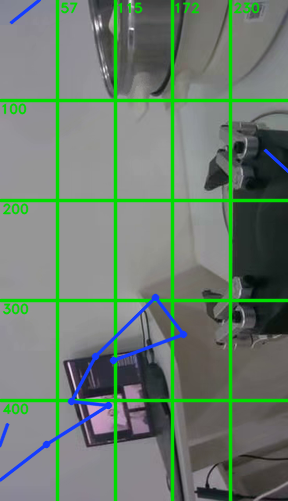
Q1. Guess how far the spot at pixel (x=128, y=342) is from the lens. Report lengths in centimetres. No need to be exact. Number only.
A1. 85

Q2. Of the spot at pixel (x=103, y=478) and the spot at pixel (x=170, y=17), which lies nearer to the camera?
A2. spot at pixel (x=170, y=17)

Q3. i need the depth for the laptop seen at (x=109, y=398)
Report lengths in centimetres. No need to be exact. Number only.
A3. 84

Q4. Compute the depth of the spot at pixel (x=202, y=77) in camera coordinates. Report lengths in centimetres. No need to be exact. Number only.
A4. 40

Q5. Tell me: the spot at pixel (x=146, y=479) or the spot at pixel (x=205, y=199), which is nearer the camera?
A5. spot at pixel (x=205, y=199)

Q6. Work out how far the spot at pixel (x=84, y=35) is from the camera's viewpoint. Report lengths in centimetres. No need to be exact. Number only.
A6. 62

